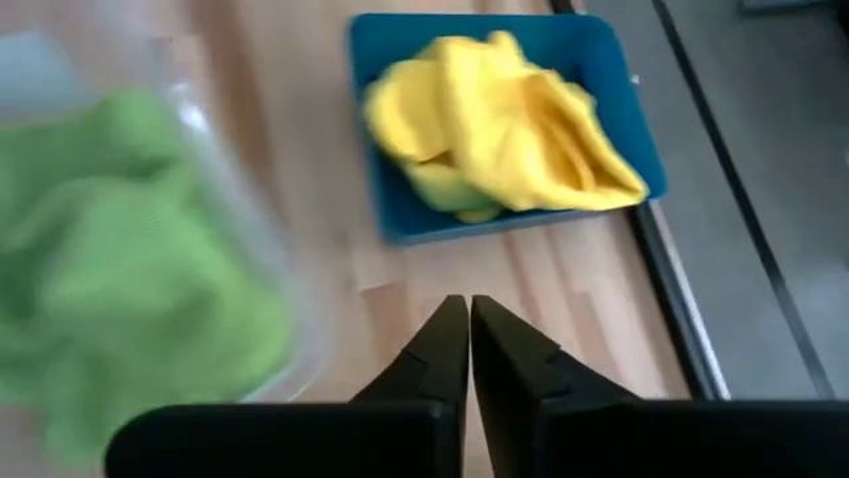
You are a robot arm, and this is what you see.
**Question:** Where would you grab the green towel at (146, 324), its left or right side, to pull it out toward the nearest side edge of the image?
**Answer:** Left.

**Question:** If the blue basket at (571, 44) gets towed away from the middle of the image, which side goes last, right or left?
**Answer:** Left.

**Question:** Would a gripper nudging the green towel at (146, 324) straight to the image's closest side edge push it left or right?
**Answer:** Left.

